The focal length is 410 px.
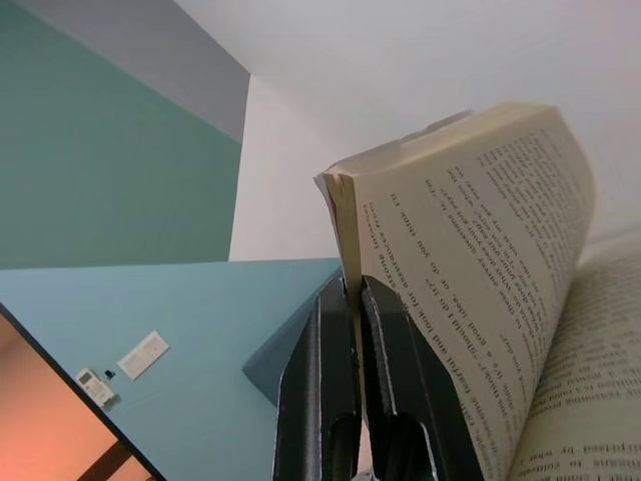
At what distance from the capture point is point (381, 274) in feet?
0.377

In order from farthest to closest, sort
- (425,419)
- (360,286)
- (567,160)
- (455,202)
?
(567,160), (455,202), (360,286), (425,419)

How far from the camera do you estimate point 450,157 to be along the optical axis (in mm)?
150

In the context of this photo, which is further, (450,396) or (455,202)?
(455,202)

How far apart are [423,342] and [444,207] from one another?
0.072m

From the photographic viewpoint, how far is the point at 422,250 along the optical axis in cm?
12.7

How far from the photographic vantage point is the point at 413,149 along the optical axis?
0.146m

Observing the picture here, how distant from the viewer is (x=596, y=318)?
170mm

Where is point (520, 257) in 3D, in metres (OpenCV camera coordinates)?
(0.076, 0.008, 0.152)

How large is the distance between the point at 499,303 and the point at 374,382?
78mm

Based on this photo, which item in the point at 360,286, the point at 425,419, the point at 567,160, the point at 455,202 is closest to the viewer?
the point at 425,419

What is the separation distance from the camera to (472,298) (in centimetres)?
13.1

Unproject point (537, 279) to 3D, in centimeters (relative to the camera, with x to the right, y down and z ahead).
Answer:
(8.3, 1.6, 15.3)

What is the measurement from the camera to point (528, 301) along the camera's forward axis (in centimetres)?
14.4

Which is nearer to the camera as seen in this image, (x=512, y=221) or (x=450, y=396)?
(x=450, y=396)

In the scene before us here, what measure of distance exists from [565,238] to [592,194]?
0.172ft

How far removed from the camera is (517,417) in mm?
126

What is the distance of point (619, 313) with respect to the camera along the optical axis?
6.70 inches

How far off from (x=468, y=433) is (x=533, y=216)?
0.129 meters

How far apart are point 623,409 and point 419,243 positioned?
3.54 inches

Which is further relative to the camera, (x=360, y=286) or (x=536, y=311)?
(x=536, y=311)

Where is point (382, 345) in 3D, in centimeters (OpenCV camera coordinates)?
(1.2, 2.1, 7.7)
